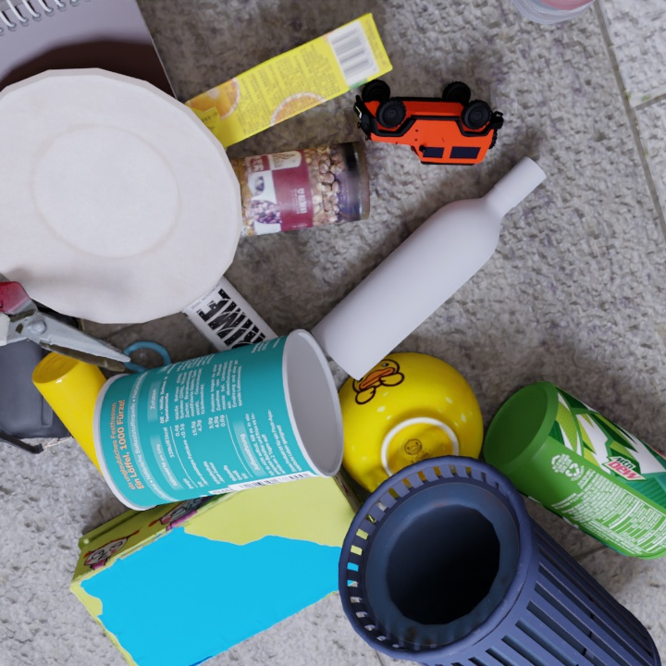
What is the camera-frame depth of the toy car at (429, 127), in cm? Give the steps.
Opposite edges: (357, 119), (503, 123)
Physical span across the line of sight ≈ 10.1 cm
Apparent span = sqrt((503 - 357)^2 + (123 - 119)^2) = 146 px
Focal length ≈ 850 px
Depth = focal length * physical span / apparent span = 850 * 10.1 / 146 = 58.8 cm
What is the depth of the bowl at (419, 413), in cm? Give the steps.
Opposite edges: (342, 423), (483, 423)
Physical span across the line of sight ≈ 10.7 cm
Apparent span = 483 - 342 = 141 px
Depth = focal length * physical span / apparent span = 850 * 10.7 / 141 = 64.5 cm
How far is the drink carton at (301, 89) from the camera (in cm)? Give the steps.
Opposite edges: (203, 123), (381, 40)
Physical span across the line of sight ≈ 13.4 cm
Apparent span = sqrt((381 - 203)^2 + (123 - 40)^2) = 196 px
Depth = focal length * physical span / apparent span = 850 * 13.4 / 196 = 58.1 cm
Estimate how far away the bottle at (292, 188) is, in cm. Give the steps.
Opposite edges: (241, 198), (368, 178)
Physical span across the line of sight ≈ 9.1 cm
Apparent span = sqrt((368 - 241)^2 + (198 - 178)^2) = 129 px
Depth = focal length * physical span / apparent span = 850 * 9.1 / 129 = 60.0 cm
